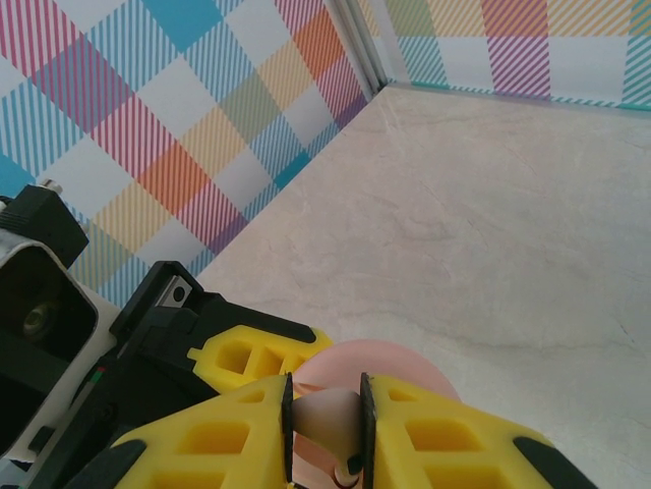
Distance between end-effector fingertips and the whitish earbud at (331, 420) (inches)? 0.4in
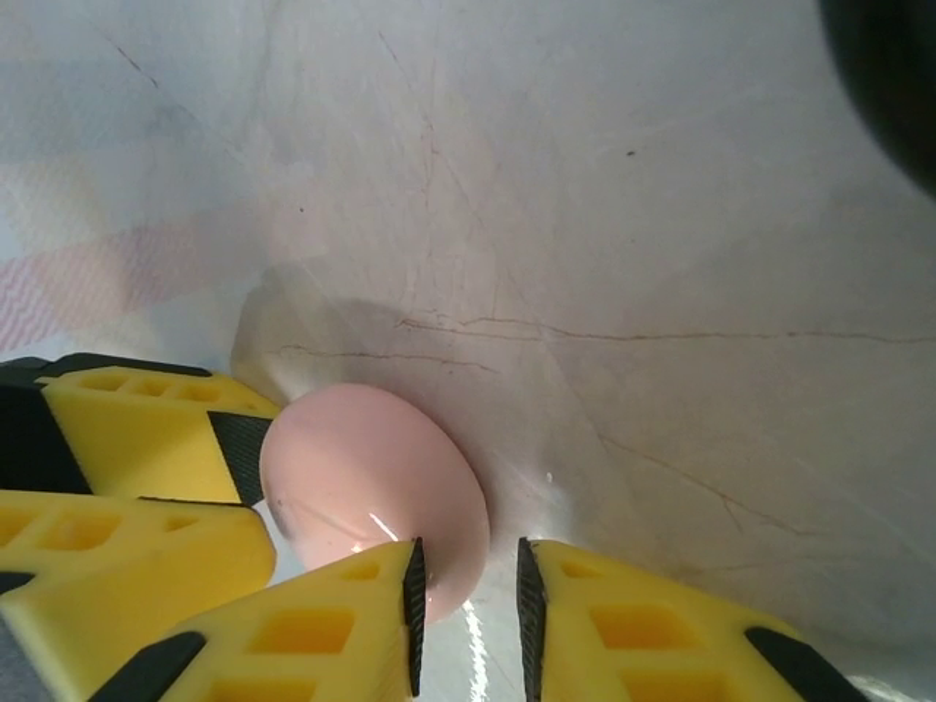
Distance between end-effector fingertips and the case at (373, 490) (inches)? 0.8in
